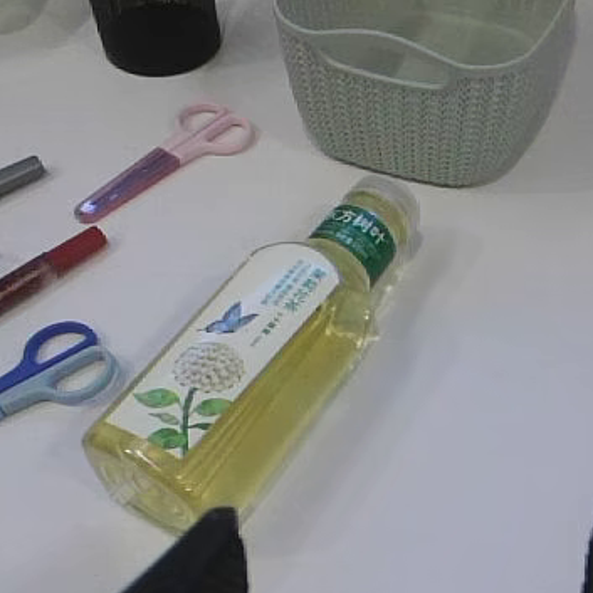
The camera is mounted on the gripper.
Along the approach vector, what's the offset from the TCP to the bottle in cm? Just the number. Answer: 20.8
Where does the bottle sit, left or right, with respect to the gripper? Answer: left
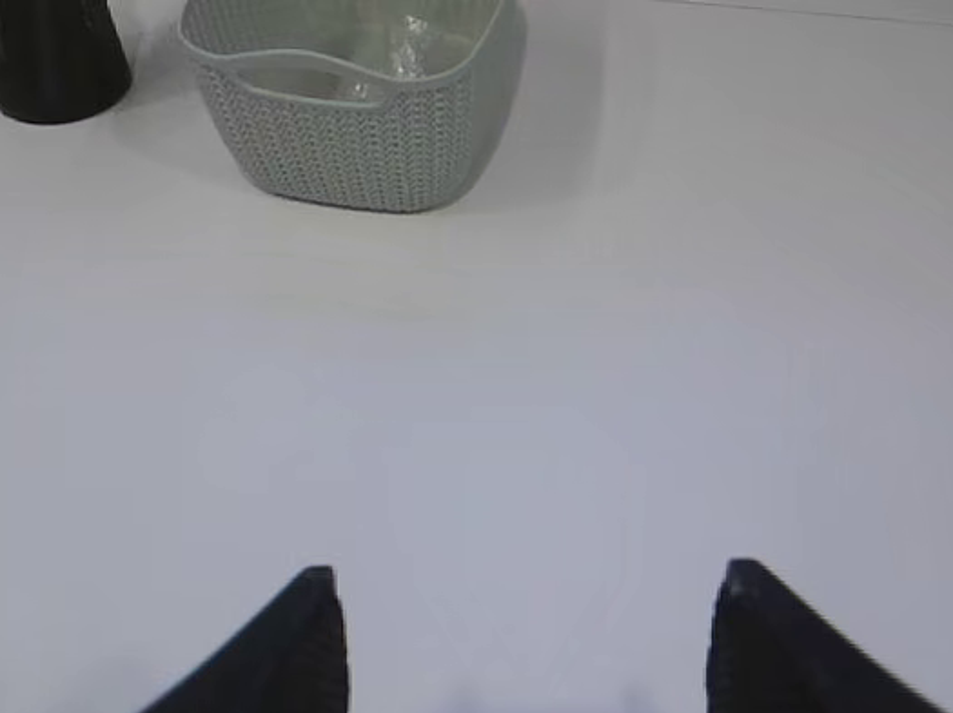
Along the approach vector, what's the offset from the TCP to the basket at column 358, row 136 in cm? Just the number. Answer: 35.6
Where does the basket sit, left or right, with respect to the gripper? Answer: left
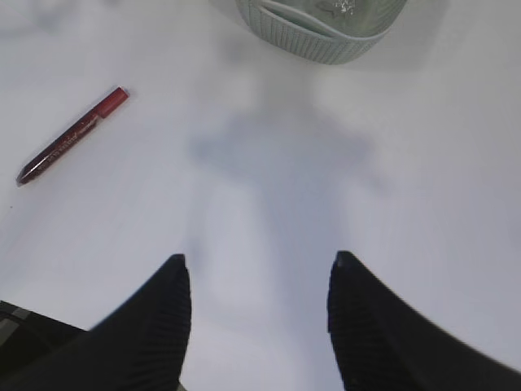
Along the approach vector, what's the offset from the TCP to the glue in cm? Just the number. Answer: 26.6
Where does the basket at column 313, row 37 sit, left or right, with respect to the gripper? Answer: right
